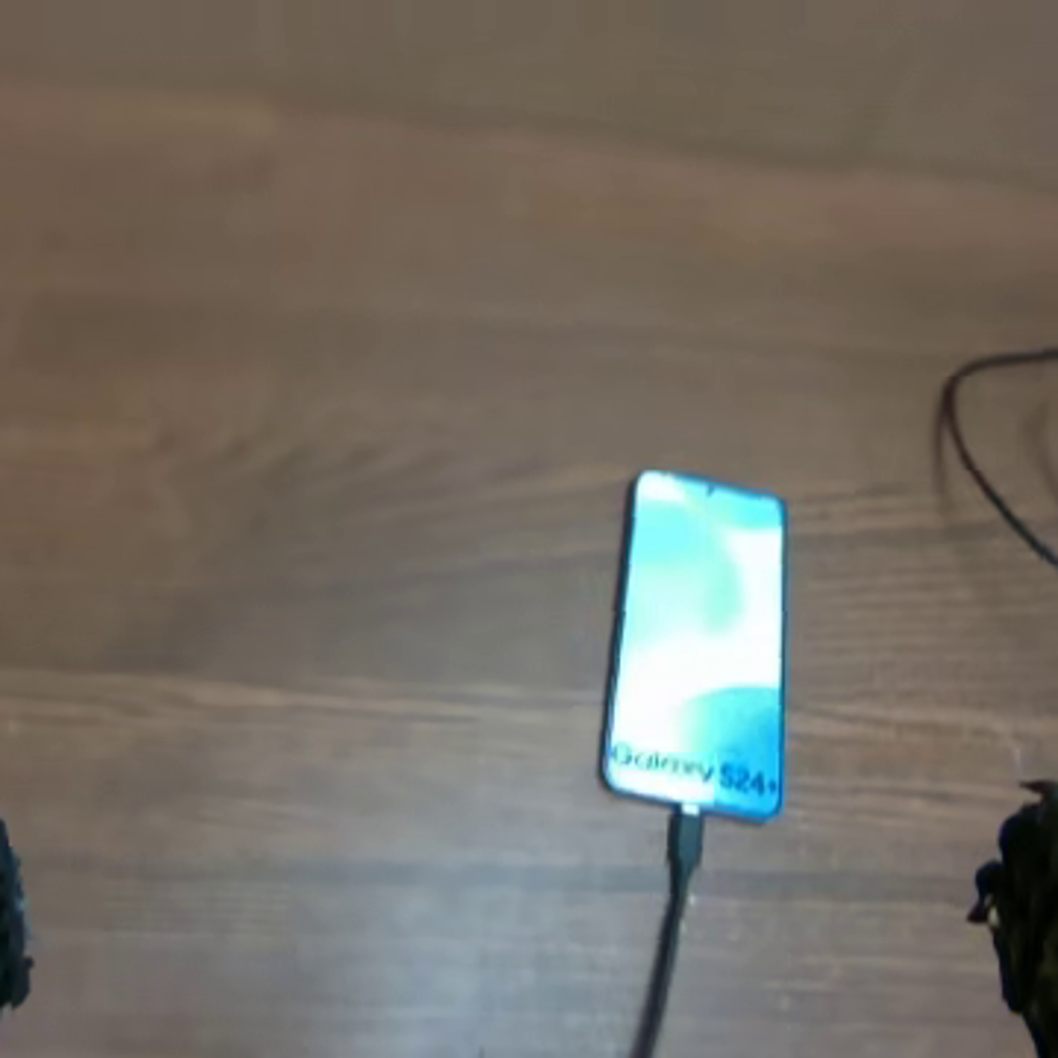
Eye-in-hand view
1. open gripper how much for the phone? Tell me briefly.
2.9in
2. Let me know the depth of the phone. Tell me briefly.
Estimated at 16.3in.
